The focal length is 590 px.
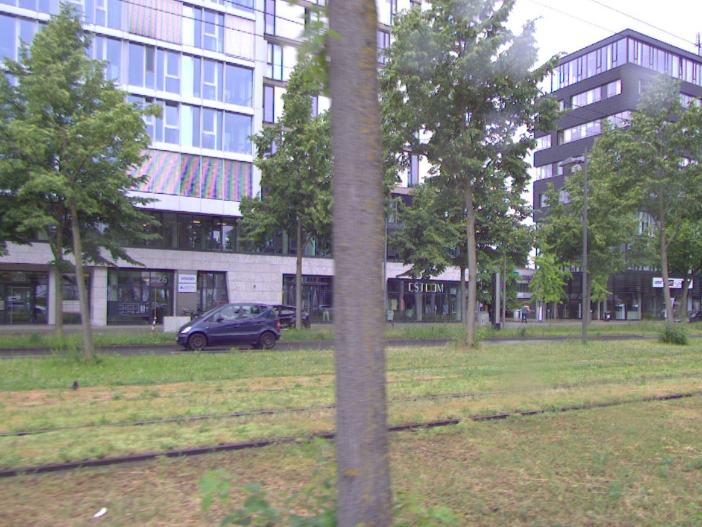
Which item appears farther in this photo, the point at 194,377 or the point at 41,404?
the point at 194,377

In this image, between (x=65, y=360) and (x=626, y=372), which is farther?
(x=65, y=360)

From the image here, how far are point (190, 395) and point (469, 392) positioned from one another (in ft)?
12.7

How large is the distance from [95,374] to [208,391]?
2.75 m

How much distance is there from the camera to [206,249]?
3873 cm

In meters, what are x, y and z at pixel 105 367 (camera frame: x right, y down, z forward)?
(-4.73, 1.93, 11.44)

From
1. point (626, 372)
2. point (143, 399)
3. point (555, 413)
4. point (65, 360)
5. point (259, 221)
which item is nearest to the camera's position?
point (555, 413)

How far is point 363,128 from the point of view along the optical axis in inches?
96.6

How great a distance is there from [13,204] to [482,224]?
70.3 feet

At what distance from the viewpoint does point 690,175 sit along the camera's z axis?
21.6 meters

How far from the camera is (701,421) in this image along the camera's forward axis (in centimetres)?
672

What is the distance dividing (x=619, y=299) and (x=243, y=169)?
4172 centimetres

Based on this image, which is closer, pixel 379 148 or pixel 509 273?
pixel 379 148

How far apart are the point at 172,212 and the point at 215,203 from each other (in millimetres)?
4627

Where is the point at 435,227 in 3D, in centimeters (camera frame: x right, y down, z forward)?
(442, -181, 3102)

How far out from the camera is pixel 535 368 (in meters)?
11.6

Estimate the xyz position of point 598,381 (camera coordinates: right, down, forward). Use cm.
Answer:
(420, 193, 989)

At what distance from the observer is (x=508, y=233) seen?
3044cm

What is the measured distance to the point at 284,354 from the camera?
1382 centimetres

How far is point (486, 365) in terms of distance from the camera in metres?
12.0

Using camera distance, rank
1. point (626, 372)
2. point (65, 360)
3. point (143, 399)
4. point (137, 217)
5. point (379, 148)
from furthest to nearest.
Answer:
point (137, 217) > point (65, 360) > point (626, 372) > point (143, 399) > point (379, 148)

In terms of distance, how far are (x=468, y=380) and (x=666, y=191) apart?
1660 cm

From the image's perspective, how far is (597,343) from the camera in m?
17.9
